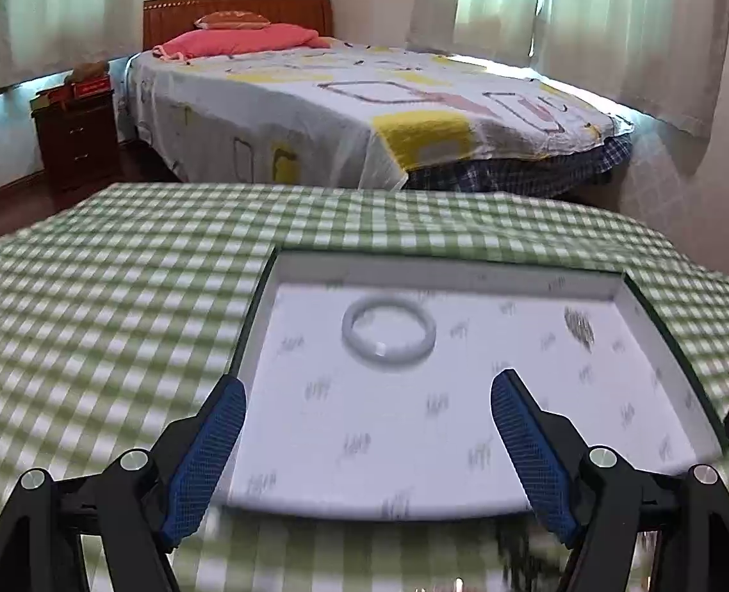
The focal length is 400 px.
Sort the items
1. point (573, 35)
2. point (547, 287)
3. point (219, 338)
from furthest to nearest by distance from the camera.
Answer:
point (573, 35), point (547, 287), point (219, 338)

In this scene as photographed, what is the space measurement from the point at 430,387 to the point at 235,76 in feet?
3.101

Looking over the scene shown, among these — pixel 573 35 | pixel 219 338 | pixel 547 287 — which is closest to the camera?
pixel 219 338

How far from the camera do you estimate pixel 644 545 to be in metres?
0.157

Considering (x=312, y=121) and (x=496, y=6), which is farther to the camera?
(x=496, y=6)

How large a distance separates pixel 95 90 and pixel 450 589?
2.207 meters

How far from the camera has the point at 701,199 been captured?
3.847 ft

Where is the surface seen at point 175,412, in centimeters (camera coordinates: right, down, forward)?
(-12.0, 7.5, 22.2)

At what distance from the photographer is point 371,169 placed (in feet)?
1.809

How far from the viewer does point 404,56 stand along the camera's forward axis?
1621 millimetres

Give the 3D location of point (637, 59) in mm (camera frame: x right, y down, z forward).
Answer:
(1101, -937, 1078)

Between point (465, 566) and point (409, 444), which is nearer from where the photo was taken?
point (465, 566)

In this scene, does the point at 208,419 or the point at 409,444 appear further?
the point at 409,444

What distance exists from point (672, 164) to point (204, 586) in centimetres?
189.5

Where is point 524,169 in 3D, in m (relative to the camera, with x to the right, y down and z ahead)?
(0.380, -0.297, 0.842)

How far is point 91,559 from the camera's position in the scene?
136mm

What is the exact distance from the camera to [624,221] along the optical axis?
0.538 m

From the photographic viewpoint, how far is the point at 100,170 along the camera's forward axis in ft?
5.431

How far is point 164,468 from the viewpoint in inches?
2.84

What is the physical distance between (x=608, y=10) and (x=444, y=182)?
135.6cm

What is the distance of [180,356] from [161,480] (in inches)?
8.21

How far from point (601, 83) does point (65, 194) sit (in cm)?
259.6

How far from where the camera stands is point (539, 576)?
0.153 m
